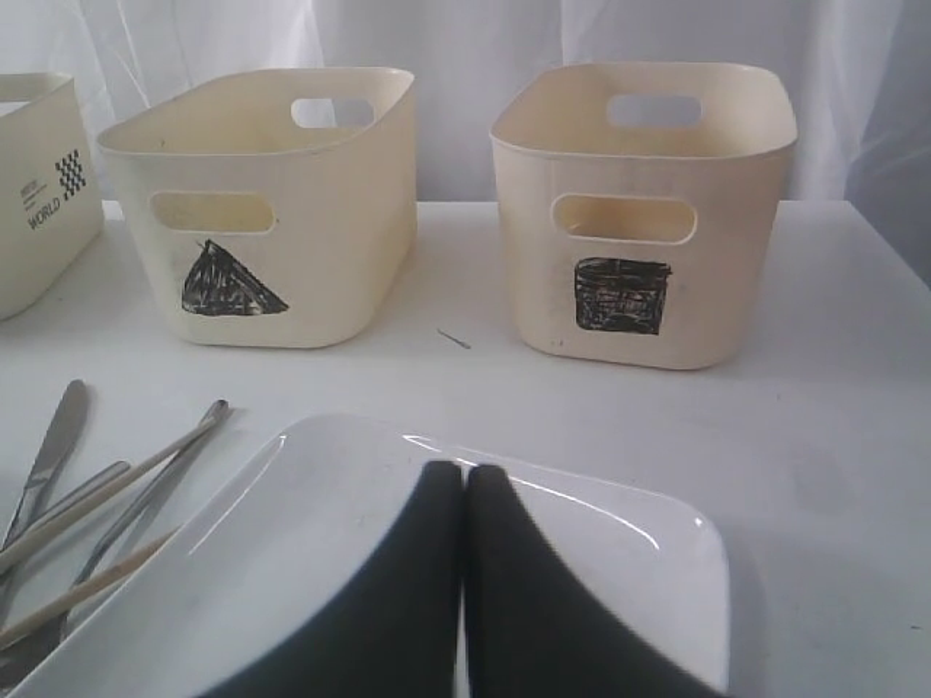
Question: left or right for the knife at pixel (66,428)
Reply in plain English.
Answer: With respect to the fingers, the knife at pixel (66,428) is located on the left.

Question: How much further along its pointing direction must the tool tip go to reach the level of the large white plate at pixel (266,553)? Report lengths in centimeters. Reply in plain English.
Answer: The large white plate at pixel (266,553) lies ahead of the gripper tips, along the gripper axis, by 16.9 cm.

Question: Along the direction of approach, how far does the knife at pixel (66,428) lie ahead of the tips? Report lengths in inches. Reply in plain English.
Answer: The fingertips would draw even with the knife at pixel (66,428) after a forward move of 10.7 in.

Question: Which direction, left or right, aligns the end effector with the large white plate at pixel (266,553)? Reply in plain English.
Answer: With the gripper as reference, the large white plate at pixel (266,553) sits to the left.

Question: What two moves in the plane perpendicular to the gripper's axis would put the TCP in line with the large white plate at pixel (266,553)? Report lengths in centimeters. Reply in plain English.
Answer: The in-plane displacement from the gripper axis to the large white plate at pixel (266,553) amounts to 8.6 cm left and 13.8 cm down.

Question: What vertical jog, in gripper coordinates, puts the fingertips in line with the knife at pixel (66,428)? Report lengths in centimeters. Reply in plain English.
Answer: For the arm to point straight at the knife at pixel (66,428), its up/down shift in the tool frame is 12.9 cm down.

